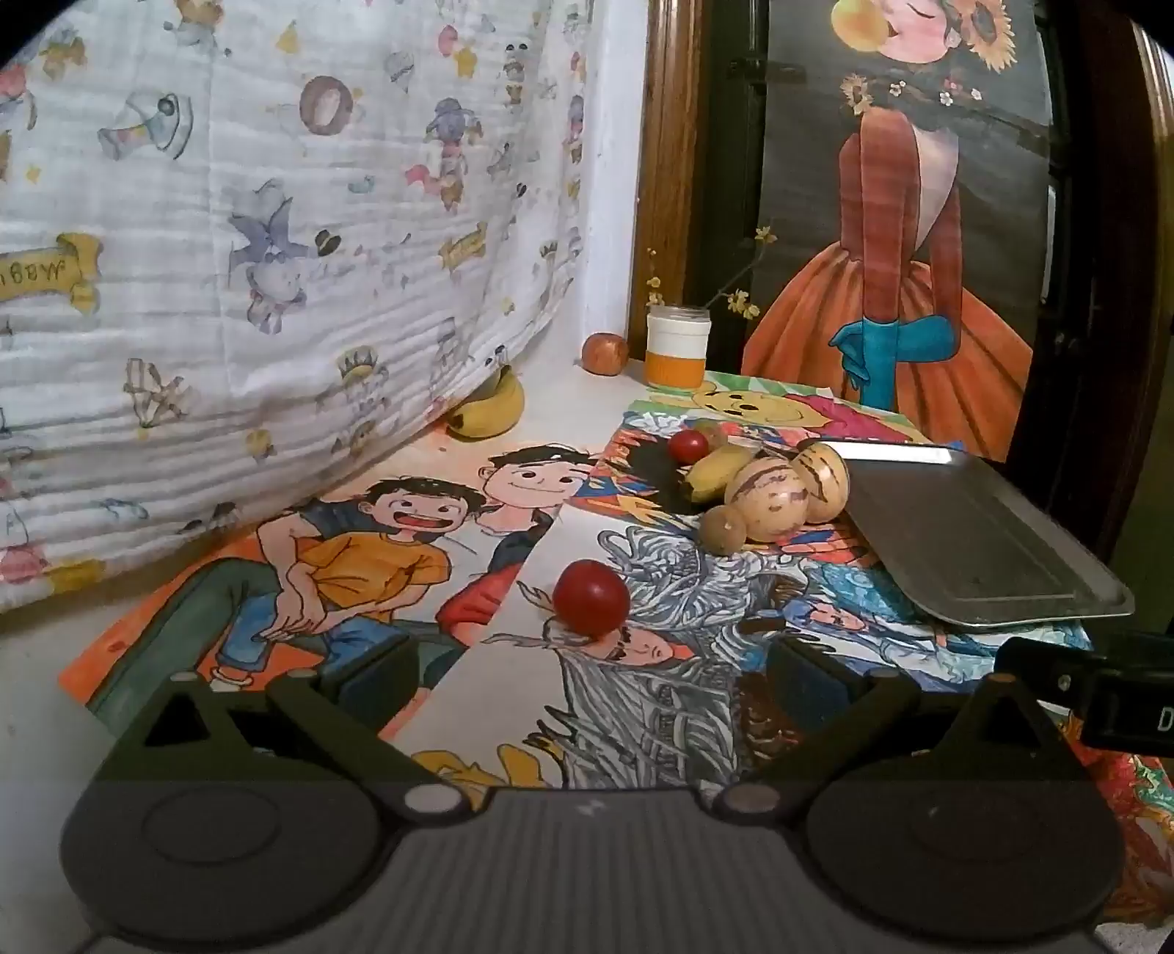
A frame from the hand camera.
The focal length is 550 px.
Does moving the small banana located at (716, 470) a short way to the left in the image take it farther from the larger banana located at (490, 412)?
No
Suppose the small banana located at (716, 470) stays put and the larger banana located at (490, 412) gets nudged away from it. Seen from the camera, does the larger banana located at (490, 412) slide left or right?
Left
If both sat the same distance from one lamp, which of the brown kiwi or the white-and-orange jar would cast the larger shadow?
The white-and-orange jar
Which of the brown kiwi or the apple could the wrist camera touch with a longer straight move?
The apple
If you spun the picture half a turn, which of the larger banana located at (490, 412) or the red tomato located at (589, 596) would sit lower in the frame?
The larger banana
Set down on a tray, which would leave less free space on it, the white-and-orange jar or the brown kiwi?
The white-and-orange jar
